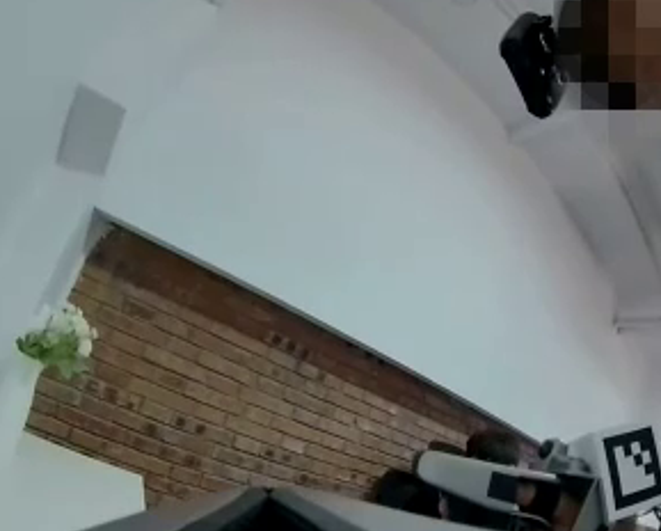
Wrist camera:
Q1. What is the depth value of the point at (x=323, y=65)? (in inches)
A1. 54.5in

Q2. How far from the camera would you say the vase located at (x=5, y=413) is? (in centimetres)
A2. 46.8cm

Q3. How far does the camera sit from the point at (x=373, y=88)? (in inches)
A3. 59.7in

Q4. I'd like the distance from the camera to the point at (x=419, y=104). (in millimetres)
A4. 1663mm

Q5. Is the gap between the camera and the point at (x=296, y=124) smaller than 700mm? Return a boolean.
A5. false

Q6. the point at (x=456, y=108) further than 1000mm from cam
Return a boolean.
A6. true

